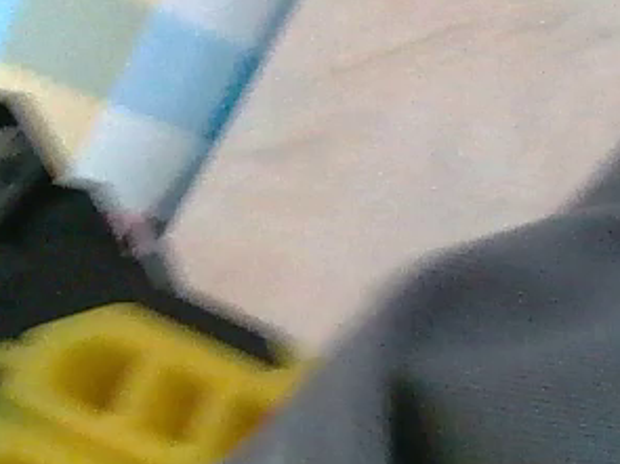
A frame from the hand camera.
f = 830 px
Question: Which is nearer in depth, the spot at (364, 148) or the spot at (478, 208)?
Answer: The spot at (478, 208).

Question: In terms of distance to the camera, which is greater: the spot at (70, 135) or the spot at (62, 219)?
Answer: The spot at (70, 135).

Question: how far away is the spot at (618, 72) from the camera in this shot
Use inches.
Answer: 14.0 inches.

